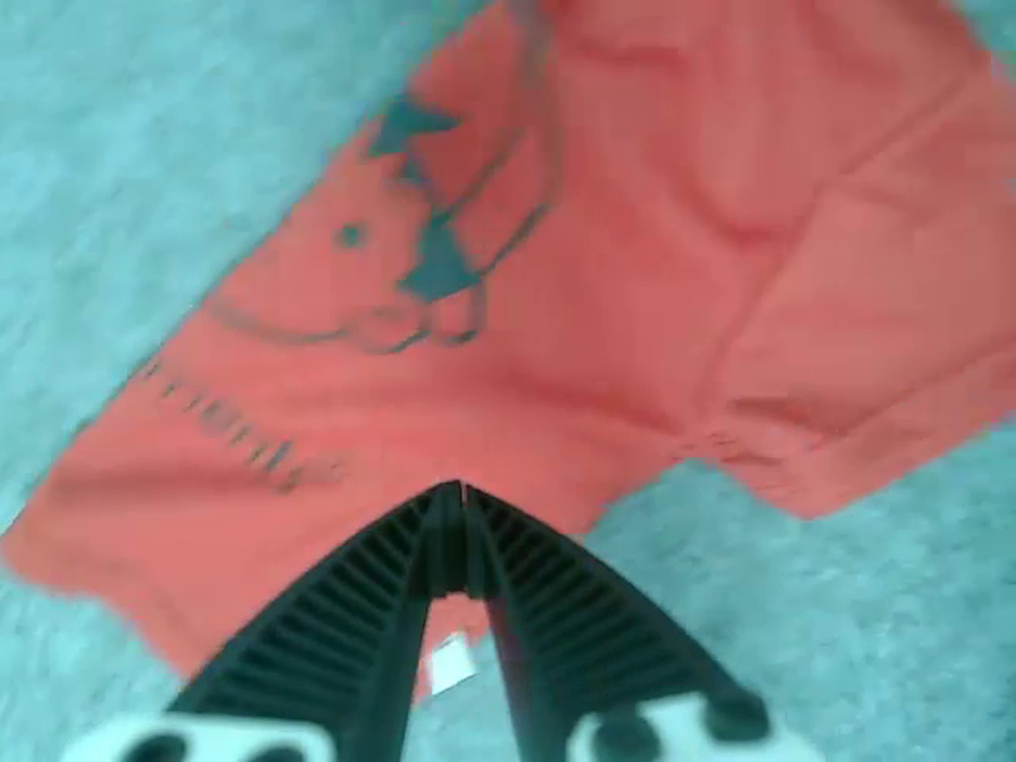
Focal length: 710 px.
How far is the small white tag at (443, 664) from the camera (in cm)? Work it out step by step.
True span ≈ 1.6 cm
Endpoints: (428, 672), (470, 652)
Apparent span = √((470 - 428)² + (672 - 652)²) = 47 px
Distance from the camera = focal length · true span / apparent span = 710 · 1.6 / 47 = 24.2 cm
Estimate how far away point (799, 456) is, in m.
0.234
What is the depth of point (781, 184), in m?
0.223
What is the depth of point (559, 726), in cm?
8.0
